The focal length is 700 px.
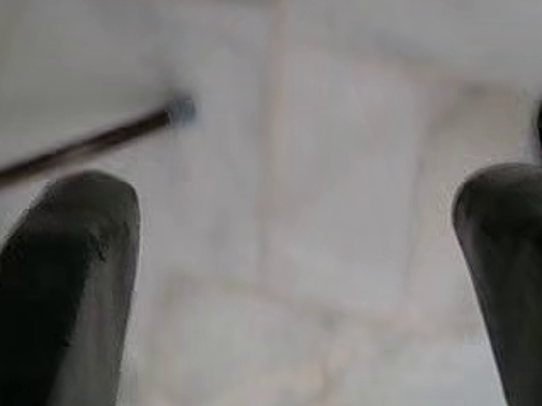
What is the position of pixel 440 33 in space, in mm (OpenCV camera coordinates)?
(148, -149, 596)

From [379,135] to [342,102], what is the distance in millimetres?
45

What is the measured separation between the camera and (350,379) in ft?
2.31

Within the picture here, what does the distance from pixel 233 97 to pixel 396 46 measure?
157 millimetres

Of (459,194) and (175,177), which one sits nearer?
(459,194)

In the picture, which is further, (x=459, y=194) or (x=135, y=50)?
(x=135, y=50)

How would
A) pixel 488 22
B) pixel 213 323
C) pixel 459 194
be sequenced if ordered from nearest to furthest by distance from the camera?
pixel 459 194 → pixel 488 22 → pixel 213 323

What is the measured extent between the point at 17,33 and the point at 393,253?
43.6 centimetres

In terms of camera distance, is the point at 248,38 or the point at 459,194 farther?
the point at 248,38

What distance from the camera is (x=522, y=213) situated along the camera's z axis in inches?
3.36

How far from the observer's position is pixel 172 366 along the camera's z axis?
2.451 ft

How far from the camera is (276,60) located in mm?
630

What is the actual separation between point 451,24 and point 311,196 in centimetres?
20.0

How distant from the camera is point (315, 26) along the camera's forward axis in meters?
0.62

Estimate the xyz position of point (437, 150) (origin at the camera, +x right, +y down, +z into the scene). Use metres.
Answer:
(0.150, -0.048, 0.624)

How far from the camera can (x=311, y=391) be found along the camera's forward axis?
0.72 meters

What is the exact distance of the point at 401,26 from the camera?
0.60m

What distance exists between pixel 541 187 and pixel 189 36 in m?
0.58

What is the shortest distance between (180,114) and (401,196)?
0.731 ft

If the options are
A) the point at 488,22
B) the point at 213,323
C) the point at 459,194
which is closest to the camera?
the point at 459,194

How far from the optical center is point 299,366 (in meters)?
0.71

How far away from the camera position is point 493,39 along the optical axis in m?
0.59

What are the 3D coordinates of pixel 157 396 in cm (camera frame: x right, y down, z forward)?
(-12.4, 21.0, 76.2)
